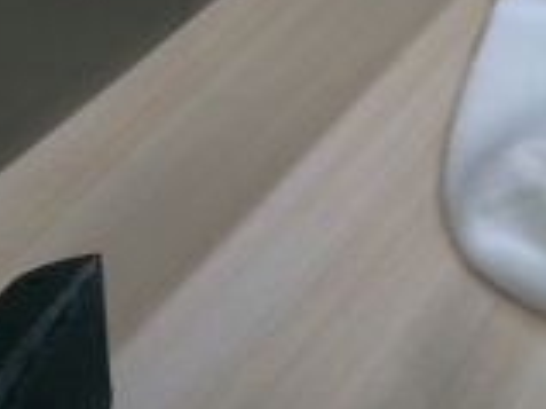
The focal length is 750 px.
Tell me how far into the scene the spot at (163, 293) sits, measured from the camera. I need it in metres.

about 0.148 metres

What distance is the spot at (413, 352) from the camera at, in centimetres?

about 14.4 centimetres

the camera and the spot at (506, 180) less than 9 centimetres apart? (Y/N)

N

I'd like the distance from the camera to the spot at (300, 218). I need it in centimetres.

about 15.9 centimetres

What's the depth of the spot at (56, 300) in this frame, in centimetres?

about 8.2 centimetres

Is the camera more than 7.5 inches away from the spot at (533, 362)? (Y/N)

N

